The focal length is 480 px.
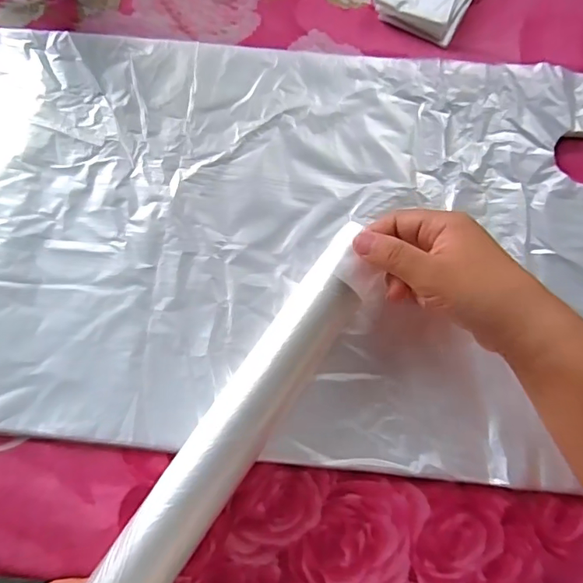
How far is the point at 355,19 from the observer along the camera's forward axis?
38.4 centimetres

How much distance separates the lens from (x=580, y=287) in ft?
1.153

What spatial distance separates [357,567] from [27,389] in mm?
241

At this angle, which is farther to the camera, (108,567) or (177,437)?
(177,437)

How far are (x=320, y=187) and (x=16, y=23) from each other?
0.288 m

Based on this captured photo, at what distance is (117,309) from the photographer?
0.338 metres

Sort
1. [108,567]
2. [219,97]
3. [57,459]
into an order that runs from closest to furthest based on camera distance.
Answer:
1. [108,567]
2. [57,459]
3. [219,97]

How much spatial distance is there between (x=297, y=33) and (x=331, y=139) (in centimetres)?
10.3

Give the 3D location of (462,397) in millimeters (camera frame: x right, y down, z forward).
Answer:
(112, 67, 337)

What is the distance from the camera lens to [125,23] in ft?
1.225

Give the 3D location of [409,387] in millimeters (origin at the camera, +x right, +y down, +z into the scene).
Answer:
(77, 61, 338)

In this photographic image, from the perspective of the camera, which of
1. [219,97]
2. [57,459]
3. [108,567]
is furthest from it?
[219,97]

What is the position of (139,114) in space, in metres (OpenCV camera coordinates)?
(-0.119, -0.139, 0.357)

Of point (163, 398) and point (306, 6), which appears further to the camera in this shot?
point (306, 6)

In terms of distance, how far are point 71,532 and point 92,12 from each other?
0.393 meters

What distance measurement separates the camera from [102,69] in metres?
0.361

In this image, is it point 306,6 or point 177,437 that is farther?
point 306,6

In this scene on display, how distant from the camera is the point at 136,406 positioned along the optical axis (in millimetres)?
326

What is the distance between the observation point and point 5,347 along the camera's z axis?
325 mm

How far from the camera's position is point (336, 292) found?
12.19 inches

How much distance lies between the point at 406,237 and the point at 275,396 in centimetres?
12.8

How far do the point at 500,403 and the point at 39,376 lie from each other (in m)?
0.308

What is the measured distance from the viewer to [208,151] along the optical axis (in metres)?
0.356
